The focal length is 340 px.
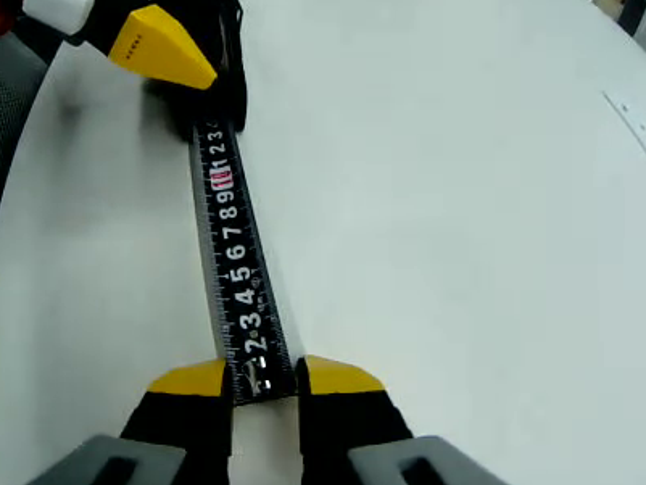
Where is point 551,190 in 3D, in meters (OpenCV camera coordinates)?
(0.155, -0.028, 0.189)

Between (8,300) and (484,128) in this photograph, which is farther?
(484,128)

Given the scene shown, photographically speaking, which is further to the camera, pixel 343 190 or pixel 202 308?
pixel 343 190

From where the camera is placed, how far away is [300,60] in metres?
0.220

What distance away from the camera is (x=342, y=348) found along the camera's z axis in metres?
0.138

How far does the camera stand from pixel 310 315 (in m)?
0.143

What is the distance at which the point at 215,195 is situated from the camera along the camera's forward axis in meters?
0.145

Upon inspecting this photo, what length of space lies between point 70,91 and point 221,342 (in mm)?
236

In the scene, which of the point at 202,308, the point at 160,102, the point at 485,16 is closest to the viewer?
the point at 202,308

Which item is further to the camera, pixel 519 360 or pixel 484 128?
pixel 484 128

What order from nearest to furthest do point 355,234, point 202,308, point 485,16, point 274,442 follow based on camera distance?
point 274,442 → point 202,308 → point 355,234 → point 485,16

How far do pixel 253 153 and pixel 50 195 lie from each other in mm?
127

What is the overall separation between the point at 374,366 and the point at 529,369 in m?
0.082

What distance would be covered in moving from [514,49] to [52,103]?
0.438m

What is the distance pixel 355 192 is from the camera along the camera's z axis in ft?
0.564

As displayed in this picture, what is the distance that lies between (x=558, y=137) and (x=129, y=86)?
333 millimetres

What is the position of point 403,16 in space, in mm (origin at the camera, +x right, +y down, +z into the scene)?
(88, -213, 272)

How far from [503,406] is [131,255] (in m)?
0.191

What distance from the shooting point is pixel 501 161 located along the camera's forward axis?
195 mm

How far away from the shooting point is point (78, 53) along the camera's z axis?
219 millimetres

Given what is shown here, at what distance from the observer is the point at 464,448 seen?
0.121 metres

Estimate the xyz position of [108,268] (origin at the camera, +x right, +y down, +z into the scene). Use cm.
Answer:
(-10.1, 1.5, 14.0)

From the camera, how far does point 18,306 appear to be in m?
0.122
